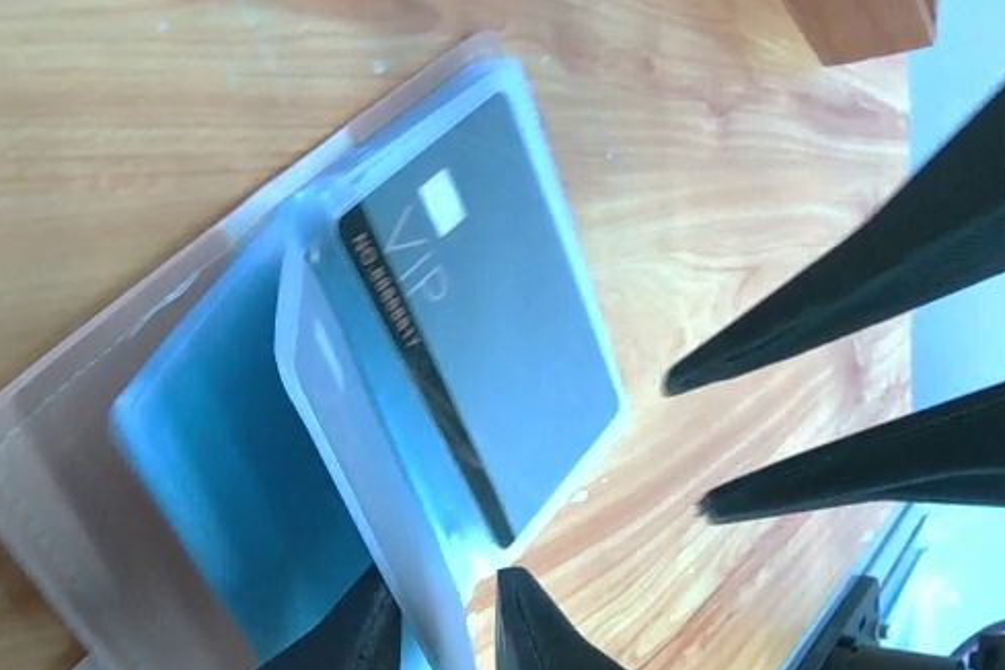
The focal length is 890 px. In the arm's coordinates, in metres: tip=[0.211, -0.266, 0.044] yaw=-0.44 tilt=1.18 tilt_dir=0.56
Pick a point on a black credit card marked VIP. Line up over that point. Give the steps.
Black credit card marked VIP: at (358, 235)
Spot straight below the gripper: (434, 578)
Error right in the picture ≈ -0.002 m
Error up in the picture ≈ 0.061 m
Picture right, in the arm's axes = (cos(yaw), sin(yaw)) = (cos(-0.44), sin(-0.44)) = (0.905, -0.426)
Picture up, in the arm's axes = (-sin(yaw), cos(yaw)) = (0.426, 0.905)
Move = error right * picture right + error up * picture up = -0.002 * (0.905, -0.426) + 0.061 * (0.426, 0.905) = (0.024, 0.056) m
Target = tip + move = (0.211, -0.266) + (0.024, 0.056) = (0.235, -0.210) m
Distance to move = sqrt(0.024^2 + 0.056^2) = 0.061 m
Already lined up (within 0.02 m)? 0.061 >= 0.02, so no
